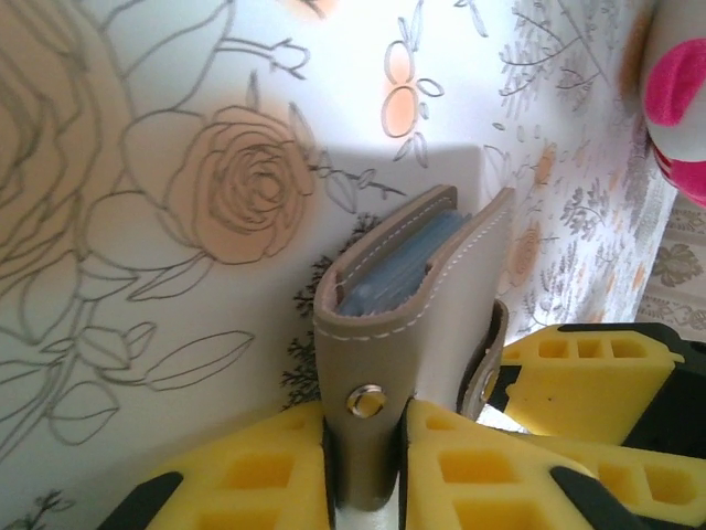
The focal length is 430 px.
Can you tell me the distance from the gripper's fingers to the card holder at [441, 276]? 39 millimetres away.
Can you tell me the distance from the gripper's fingers to the light blue credit card at [392, 265]? 35 millimetres away.
